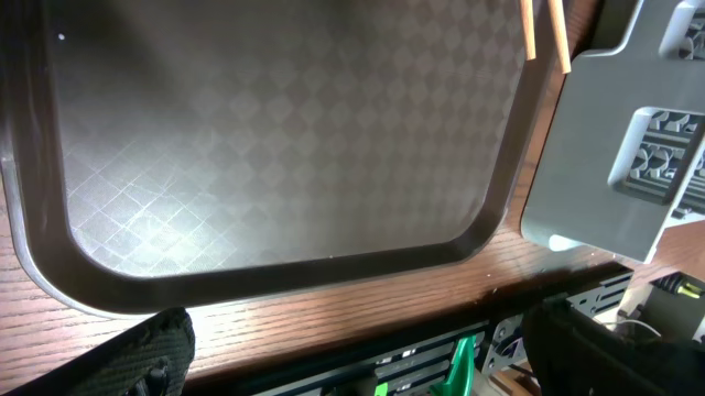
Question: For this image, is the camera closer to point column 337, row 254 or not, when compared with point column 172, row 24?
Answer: No

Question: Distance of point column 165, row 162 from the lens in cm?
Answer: 16.6

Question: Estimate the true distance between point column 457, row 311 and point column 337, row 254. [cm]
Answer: 16.5

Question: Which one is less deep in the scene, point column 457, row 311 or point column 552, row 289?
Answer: point column 457, row 311

